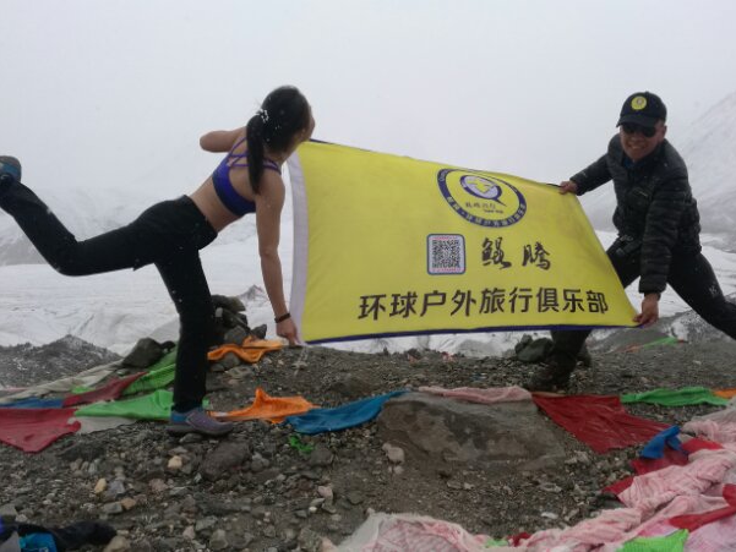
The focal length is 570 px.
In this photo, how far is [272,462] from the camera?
9.12ft

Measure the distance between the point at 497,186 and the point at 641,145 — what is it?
33.2 inches

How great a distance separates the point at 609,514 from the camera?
2171mm

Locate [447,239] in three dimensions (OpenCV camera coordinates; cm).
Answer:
(44, -20, 315)

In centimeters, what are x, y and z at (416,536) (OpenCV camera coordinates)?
(19, 99, 216)

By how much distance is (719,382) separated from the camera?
4.07 m

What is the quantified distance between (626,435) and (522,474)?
753 mm

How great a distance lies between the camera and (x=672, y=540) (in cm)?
191

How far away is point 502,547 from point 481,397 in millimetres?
1198

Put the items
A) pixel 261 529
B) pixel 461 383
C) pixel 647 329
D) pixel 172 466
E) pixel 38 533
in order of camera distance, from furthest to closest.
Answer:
pixel 647 329
pixel 461 383
pixel 172 466
pixel 261 529
pixel 38 533

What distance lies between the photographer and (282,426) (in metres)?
3.12

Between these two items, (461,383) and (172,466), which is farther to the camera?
(461,383)

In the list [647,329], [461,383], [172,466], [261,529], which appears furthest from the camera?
[647,329]

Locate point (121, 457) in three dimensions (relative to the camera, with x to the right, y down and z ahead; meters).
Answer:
(-1.18, 0.87, 2.81)

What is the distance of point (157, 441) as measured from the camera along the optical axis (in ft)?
9.75

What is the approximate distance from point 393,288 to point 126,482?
153 cm

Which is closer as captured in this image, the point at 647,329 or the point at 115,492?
the point at 115,492

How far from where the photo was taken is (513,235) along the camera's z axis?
133 inches

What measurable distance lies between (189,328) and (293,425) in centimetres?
76

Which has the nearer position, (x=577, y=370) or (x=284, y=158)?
(x=284, y=158)

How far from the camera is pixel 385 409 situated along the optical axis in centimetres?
305

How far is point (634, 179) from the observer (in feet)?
11.2

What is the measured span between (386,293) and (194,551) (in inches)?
56.7
